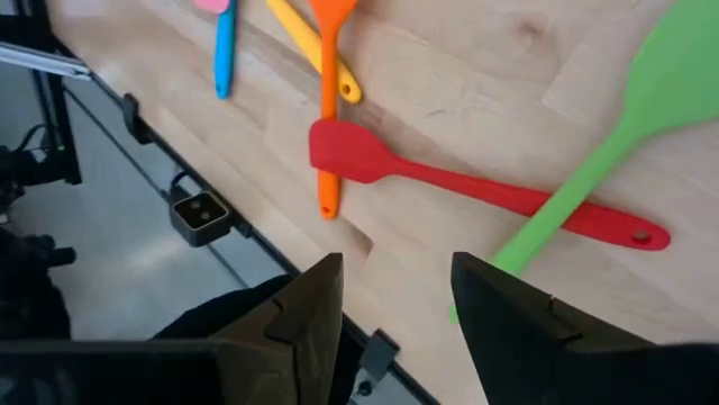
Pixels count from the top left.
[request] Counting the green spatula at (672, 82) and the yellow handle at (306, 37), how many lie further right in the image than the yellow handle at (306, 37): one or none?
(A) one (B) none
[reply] (A) one
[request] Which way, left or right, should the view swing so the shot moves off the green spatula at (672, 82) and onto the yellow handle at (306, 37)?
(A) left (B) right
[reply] (A) left
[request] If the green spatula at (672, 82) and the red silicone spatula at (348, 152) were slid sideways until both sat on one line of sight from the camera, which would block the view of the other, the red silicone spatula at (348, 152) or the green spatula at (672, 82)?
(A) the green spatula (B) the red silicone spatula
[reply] (A) the green spatula
